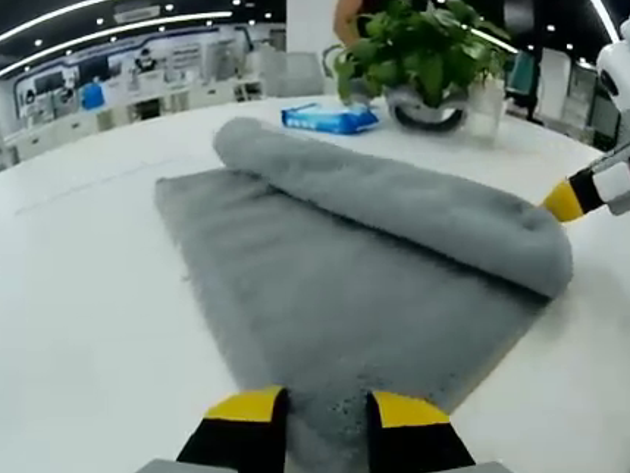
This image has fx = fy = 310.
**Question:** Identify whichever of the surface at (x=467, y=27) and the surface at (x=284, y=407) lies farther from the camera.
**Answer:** The surface at (x=467, y=27).

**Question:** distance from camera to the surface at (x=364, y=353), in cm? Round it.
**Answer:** ~13 centimetres.

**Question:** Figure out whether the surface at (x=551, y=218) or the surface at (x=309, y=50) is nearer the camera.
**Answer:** The surface at (x=551, y=218).

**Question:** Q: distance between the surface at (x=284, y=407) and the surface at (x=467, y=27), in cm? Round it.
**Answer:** ~68 centimetres.

